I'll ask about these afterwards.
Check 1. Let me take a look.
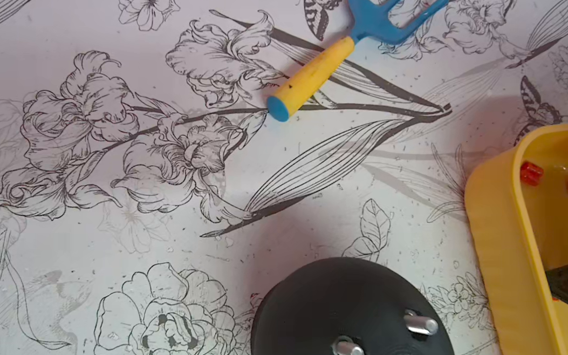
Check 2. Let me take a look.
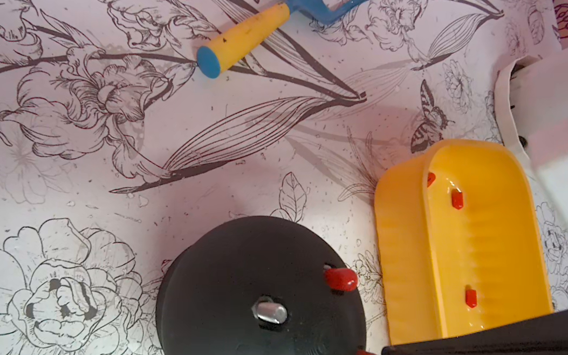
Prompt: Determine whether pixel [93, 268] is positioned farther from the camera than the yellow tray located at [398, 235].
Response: no

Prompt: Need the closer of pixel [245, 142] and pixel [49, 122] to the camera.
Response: pixel [49, 122]

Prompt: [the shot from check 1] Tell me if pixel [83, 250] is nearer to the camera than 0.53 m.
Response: yes

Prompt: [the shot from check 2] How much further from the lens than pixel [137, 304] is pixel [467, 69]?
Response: 0.285 m

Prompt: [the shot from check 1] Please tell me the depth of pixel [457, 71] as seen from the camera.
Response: 0.407 m

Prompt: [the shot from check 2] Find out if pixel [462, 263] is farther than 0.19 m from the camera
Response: yes

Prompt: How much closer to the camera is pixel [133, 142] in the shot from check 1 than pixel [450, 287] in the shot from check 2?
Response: 0.135 m

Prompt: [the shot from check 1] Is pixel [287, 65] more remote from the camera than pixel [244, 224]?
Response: yes

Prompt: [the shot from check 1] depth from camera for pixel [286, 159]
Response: 0.323 m

